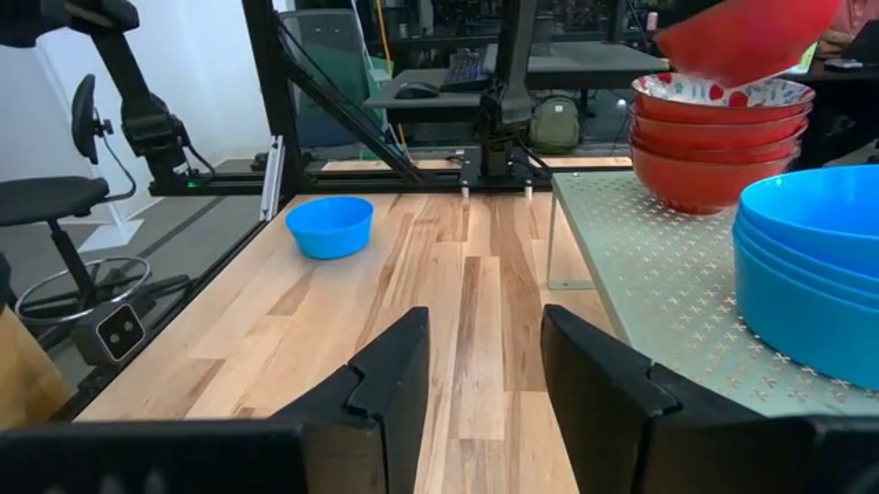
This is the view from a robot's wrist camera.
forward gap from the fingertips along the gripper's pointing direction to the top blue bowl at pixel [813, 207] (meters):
0.134
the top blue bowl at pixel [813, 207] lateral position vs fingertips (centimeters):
right: 18.5
